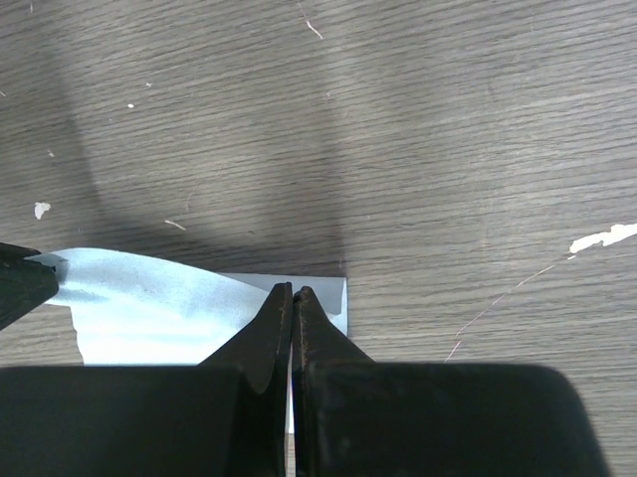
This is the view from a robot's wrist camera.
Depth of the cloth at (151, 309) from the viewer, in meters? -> Around 0.180 m.
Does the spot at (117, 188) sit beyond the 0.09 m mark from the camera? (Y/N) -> Y
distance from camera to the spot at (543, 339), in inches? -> Somewhere near 6.9 in.
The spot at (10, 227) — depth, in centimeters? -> The spot at (10, 227) sits about 19.3 cm away.
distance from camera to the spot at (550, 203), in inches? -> It's 6.3 in away.
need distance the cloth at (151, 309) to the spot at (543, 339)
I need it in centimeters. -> I'd say 16.2 cm.
